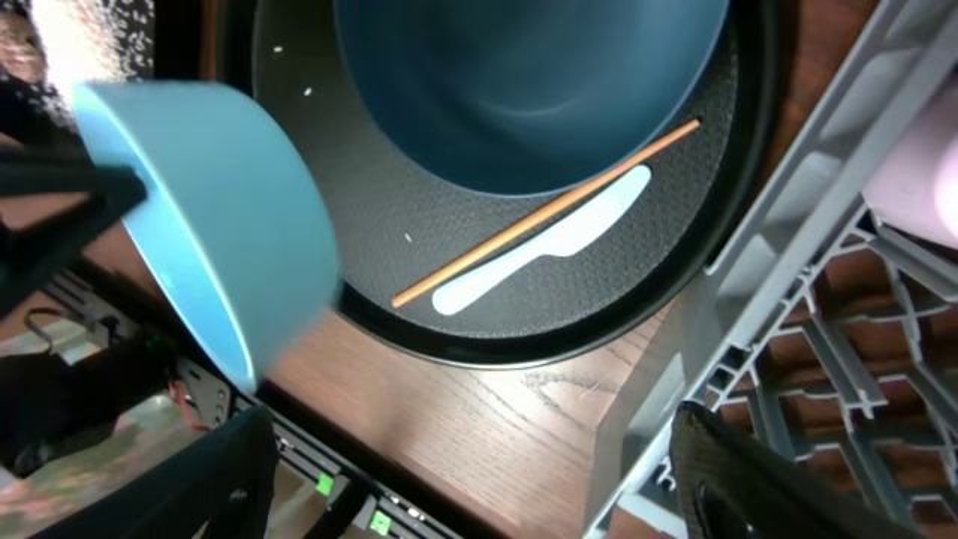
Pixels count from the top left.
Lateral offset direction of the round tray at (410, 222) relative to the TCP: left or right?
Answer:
Left
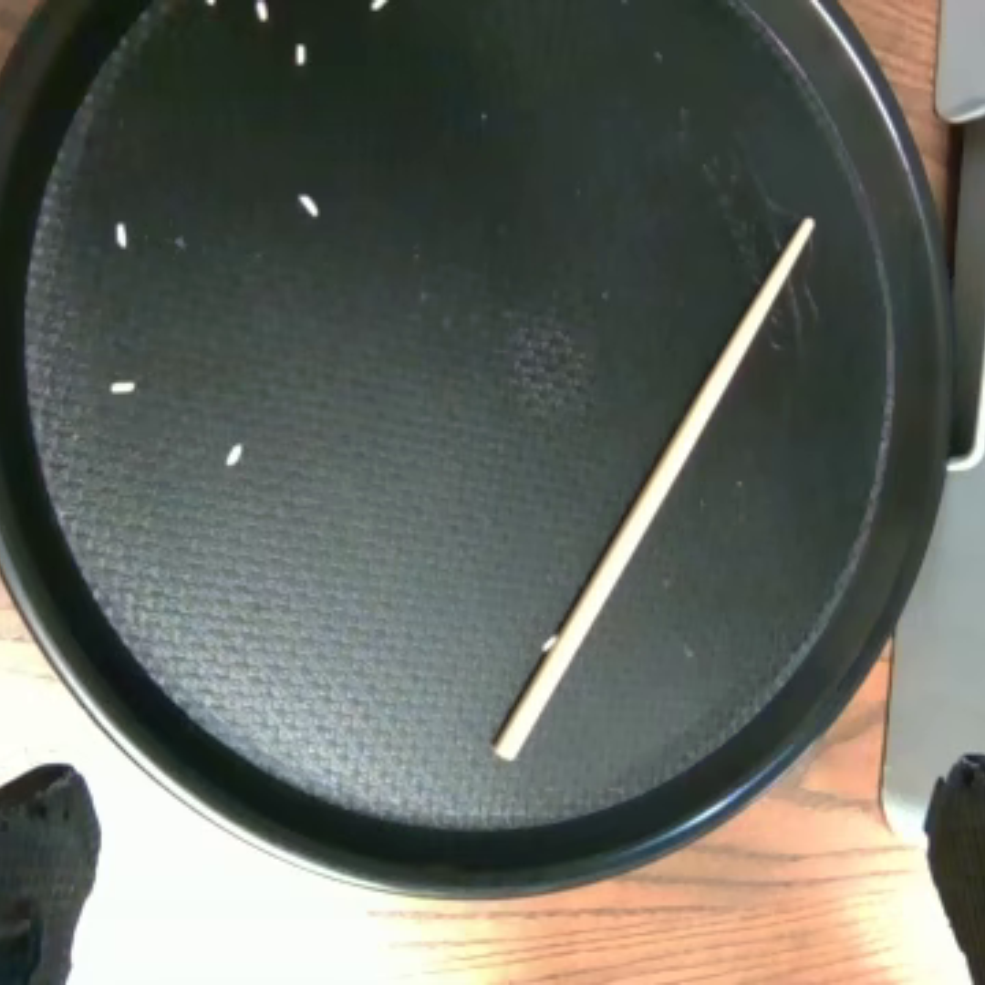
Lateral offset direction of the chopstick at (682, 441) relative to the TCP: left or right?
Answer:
Right
